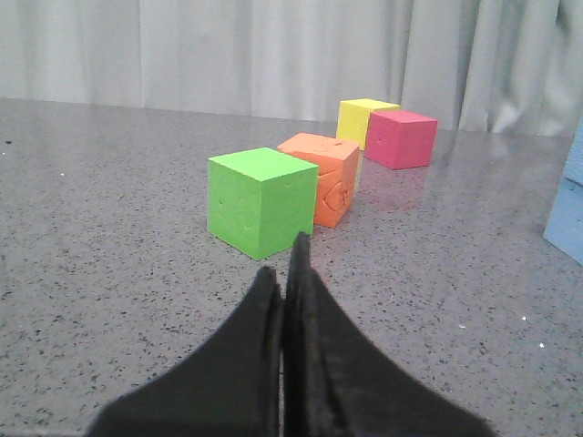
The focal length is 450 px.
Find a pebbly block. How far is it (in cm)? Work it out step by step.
Pixel: (402, 136)
Opposite edges: (367, 135), (433, 145)
Span in pixels = √((433 - 367)² + (145 - 135)²) = 67 px
Real span ≈ 8.3 cm
Distance from the camera = focal length × real span / span in pixels = 450 × 8.3 / 67 = 55.7 cm
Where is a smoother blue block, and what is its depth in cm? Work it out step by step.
Pixel: (563, 232)
Opposite edges: (563, 177), (563, 250)
Span in pixels = 250 - 177 = 73 px
Real span ≈ 6.0 cm
Distance from the camera = focal length × real span / span in pixels = 450 × 6.0 / 73 = 37.0 cm
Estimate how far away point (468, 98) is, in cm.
77.2
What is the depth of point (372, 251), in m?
0.345
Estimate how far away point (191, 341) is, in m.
0.236
